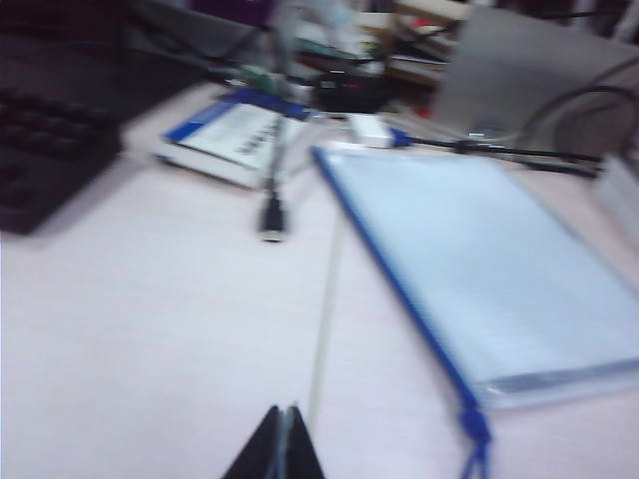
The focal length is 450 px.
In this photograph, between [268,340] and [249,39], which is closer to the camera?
[268,340]

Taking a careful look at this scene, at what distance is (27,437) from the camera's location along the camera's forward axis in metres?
0.200

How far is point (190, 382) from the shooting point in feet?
0.788

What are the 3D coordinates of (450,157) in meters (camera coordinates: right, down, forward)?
(0.155, -0.105, 0.571)

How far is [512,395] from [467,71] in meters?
0.445

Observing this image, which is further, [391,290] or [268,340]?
[391,290]

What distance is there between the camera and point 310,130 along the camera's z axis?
519 mm

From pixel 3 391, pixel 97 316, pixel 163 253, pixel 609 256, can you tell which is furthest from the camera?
pixel 609 256

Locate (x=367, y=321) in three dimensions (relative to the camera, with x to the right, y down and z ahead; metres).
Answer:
(0.027, 0.055, 0.306)

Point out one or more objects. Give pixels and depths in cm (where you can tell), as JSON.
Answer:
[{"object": "cord", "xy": [475, 435]}, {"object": "file bag", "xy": [489, 269], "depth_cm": 38.7}, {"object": "booklet", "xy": [234, 140], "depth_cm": 42.8}, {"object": "USB plug", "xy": [271, 222], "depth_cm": 35.5}, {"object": "keyboard", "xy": [45, 150], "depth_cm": 32.6}]

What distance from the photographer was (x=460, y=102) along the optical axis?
0.614 metres

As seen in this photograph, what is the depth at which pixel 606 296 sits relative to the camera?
15.49 inches

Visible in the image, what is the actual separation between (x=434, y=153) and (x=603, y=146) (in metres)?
0.237

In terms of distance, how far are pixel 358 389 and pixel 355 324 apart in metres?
0.050

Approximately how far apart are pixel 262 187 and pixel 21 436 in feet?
0.861

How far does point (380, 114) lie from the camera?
0.626 m

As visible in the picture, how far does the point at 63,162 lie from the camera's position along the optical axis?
1.078ft

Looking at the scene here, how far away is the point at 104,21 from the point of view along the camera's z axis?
0.531 m
